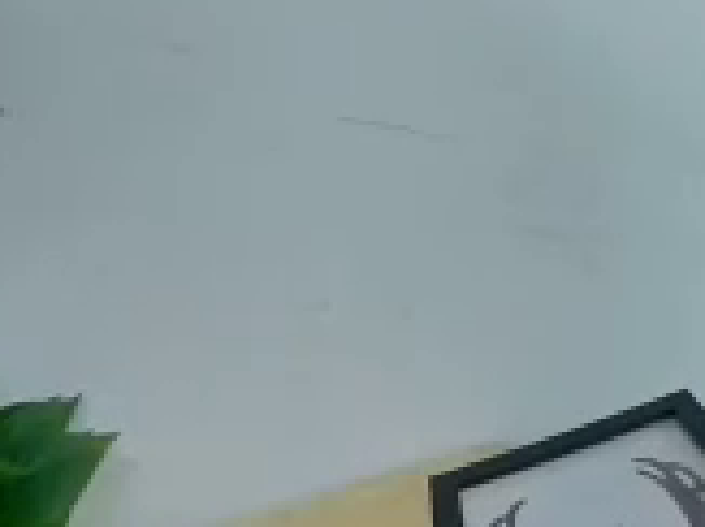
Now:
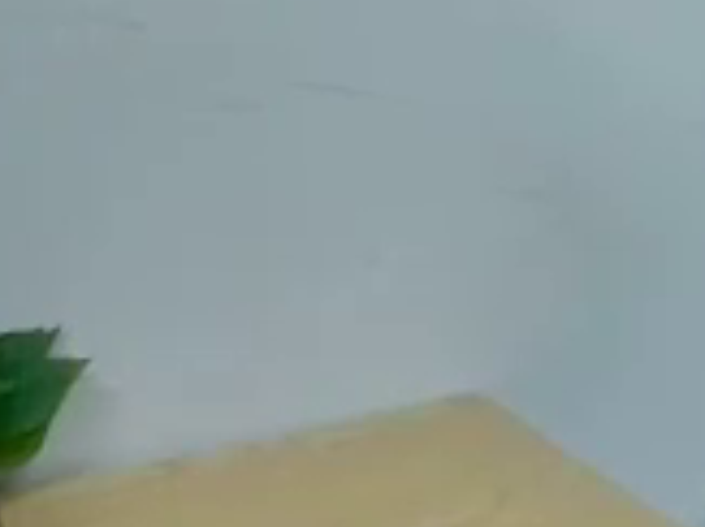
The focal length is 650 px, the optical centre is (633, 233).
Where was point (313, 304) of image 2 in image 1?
[346, 356]
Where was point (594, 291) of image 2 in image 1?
[611, 330]
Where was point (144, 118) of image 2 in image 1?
[175, 156]
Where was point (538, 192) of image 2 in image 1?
[566, 231]
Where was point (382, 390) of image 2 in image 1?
[410, 443]
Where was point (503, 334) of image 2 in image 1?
[527, 378]
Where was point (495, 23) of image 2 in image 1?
[537, 57]
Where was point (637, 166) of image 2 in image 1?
[656, 202]
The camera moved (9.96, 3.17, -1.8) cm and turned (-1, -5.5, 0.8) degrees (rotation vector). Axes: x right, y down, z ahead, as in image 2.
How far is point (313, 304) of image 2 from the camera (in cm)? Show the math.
Same point in image 1: (346, 356)
Lens distortion: too large to triangulate
Depth by eye ≈ 54.2 cm
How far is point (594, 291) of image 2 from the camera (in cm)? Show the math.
Same point in image 1: (611, 330)
Lens distortion: small
With the camera's turn undone = (611, 330) rotated by (1, 5.5, -0.8) degrees = (675, 318)
Shift in x = 675 − 594 = 81 px
Pixels from centre = 675 − 633 = 42 px
Depth = (focal length × move right − pixels from centre × move ahead) ÷ shift = (650 × 9.96 − 42 × (-1.8)) ÷ 81 = (6474 − (-75.6)) ÷ 81 = 6549.6 ÷ 81 = 80.9 cm
